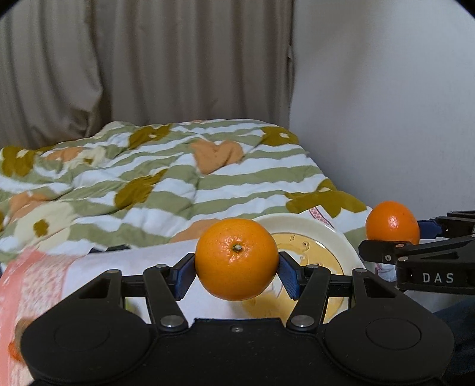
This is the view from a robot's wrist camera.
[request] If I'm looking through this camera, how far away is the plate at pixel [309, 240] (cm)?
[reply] 33.9
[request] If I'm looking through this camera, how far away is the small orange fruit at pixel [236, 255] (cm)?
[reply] 12.7
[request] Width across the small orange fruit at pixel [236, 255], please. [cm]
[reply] 5.2
